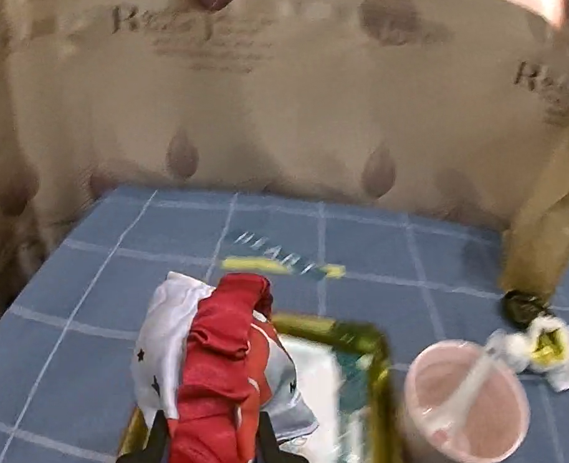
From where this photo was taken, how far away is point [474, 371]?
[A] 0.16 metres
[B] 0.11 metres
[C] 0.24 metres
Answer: [C]
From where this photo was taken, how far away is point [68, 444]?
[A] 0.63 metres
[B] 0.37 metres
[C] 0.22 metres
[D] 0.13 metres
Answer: [C]
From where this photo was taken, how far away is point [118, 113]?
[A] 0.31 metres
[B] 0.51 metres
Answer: [B]
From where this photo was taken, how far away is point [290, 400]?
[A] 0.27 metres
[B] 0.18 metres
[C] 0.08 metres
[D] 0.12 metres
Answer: [D]
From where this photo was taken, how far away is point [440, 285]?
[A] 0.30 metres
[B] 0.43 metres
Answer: [B]
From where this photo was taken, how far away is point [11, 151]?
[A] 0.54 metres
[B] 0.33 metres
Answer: [A]
